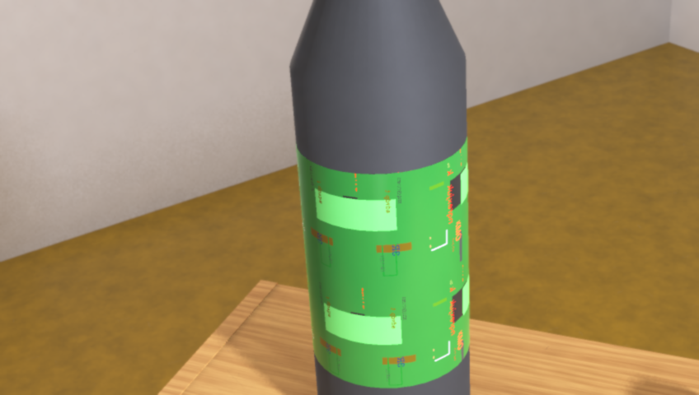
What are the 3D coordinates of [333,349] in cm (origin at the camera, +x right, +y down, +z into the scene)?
(-0.7, 7.0, 55.4)

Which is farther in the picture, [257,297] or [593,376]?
[257,297]

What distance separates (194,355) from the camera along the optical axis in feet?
2.135

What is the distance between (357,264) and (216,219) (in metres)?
3.292

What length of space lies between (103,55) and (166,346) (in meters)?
0.939

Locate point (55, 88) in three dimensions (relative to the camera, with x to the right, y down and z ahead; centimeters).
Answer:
(-86.3, -32.1, 351.8)

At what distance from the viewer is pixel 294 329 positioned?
669 millimetres

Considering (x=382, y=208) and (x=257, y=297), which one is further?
(x=257, y=297)

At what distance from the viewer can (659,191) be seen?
378.4cm

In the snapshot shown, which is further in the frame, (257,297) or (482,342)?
(257,297)

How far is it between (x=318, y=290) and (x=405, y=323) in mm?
43

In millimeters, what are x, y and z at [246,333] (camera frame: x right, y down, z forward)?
(-57, 76, 668)

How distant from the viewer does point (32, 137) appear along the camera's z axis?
353.4 centimetres

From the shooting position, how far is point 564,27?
457.2 centimetres

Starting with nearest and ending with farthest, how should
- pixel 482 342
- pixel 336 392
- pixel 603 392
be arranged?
pixel 336 392, pixel 603 392, pixel 482 342

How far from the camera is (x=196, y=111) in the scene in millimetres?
3811

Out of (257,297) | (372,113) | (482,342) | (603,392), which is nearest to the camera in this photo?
(372,113)

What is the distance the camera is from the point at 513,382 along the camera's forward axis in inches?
24.20

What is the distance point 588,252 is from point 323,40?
3.078 metres

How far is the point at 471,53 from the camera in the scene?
436.1cm

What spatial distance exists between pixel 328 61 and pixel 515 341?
0.752 feet

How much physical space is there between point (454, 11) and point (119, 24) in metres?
1.267

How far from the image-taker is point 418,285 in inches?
20.75
